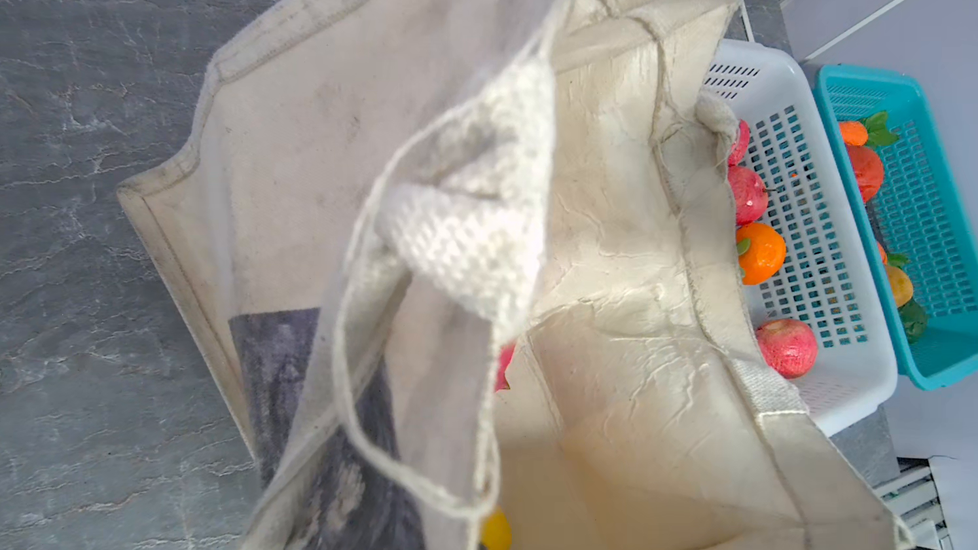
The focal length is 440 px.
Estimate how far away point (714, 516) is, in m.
0.262
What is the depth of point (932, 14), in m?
0.591
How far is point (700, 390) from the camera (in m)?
0.269
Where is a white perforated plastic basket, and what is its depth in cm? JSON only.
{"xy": [820, 292], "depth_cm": 47.5}
